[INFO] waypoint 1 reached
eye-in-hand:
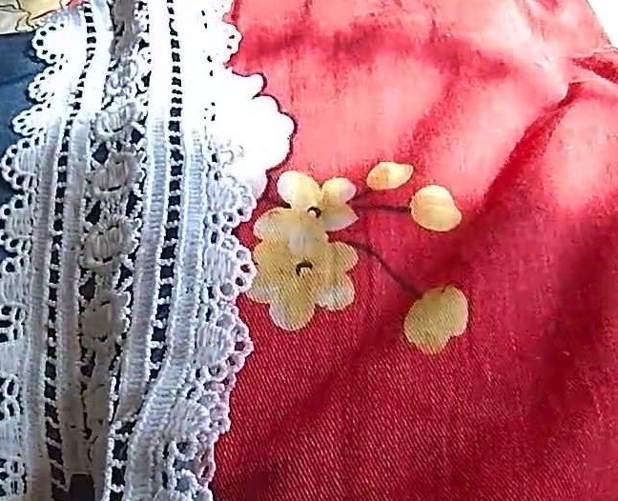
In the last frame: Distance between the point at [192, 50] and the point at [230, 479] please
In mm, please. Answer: 119 millimeters
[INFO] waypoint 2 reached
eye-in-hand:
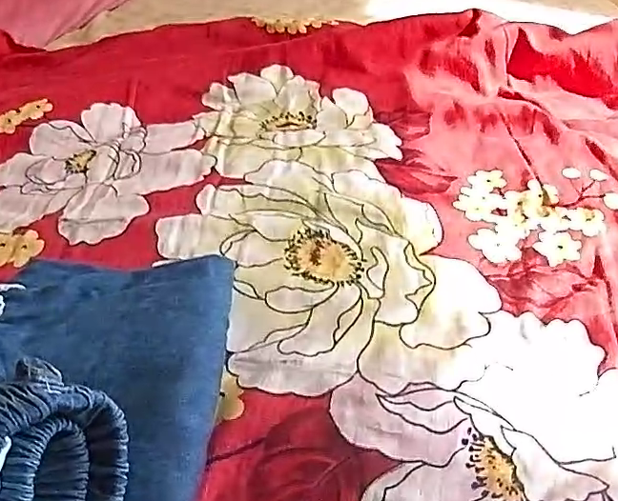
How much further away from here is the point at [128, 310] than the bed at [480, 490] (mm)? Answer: 43 millimeters
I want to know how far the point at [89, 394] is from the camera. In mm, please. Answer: 172 millimeters
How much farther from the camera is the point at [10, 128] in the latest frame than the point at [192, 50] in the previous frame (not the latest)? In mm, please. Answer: 248 millimeters
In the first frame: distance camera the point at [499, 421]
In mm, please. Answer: 116 millimeters
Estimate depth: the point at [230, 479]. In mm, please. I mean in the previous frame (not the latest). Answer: 109 millimeters
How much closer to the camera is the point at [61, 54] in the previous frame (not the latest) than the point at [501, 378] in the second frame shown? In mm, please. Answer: 60 millimeters
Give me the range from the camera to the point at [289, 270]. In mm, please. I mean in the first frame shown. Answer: 142 millimeters
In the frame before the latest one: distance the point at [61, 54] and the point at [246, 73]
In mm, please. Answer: 61 millimeters
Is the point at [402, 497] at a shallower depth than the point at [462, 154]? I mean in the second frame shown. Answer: Yep
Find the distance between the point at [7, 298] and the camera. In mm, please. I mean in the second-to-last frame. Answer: 125 millimeters
